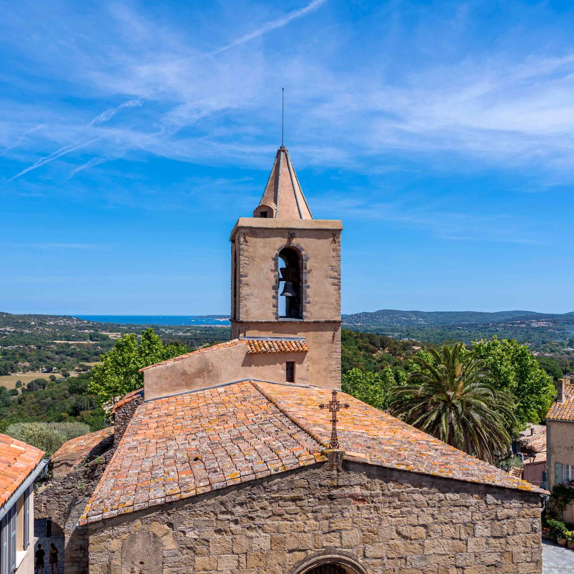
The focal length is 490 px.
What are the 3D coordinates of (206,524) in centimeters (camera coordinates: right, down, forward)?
(-126, 370, 765)

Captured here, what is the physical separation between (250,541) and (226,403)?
5143mm

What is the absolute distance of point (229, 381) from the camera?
49.1 feet

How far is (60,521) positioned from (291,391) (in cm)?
857

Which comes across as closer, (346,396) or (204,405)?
(204,405)

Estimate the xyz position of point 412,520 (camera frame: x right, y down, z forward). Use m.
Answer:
(2.12, 3.95, 8.30)

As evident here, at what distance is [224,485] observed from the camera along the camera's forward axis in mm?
7617

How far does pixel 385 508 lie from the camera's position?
27.0 feet

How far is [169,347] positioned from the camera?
37844mm

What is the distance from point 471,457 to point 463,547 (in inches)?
77.4

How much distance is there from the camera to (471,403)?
18.9 metres

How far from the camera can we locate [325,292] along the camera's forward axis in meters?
16.3

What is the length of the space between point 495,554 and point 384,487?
2360 millimetres

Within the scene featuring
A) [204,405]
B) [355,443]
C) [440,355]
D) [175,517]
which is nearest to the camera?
[175,517]

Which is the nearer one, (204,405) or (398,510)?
(398,510)

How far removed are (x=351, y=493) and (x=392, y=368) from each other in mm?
52924

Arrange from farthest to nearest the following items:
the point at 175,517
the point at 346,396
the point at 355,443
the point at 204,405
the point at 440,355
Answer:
1. the point at 440,355
2. the point at 346,396
3. the point at 204,405
4. the point at 355,443
5. the point at 175,517

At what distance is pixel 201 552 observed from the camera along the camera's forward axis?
25.0ft

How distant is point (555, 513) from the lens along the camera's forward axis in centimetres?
2289

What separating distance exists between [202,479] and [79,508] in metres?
6.15

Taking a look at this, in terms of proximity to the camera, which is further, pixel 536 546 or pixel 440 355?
pixel 440 355

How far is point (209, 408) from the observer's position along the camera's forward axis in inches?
492

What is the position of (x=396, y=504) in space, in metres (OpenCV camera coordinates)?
(1.84, 3.66, 8.26)
